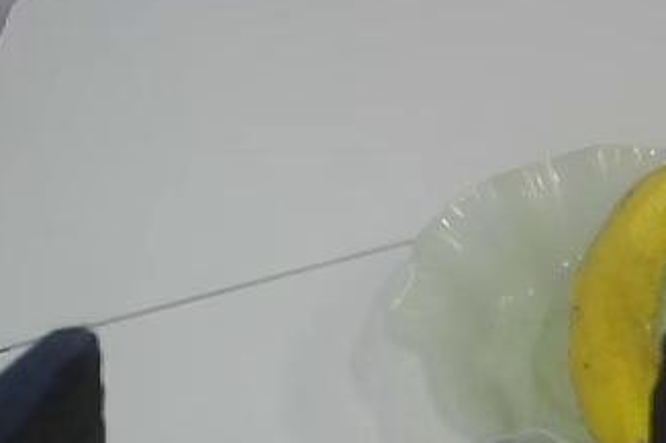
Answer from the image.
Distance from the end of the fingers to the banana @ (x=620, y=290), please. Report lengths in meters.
0.381 m

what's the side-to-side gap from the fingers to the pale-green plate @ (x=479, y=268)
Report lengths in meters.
right by 0.061 m

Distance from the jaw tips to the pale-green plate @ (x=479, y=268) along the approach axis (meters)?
0.376 m

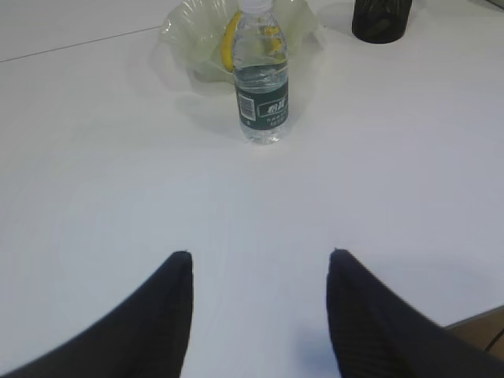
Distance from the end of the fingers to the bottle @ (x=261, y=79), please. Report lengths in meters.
0.308 m

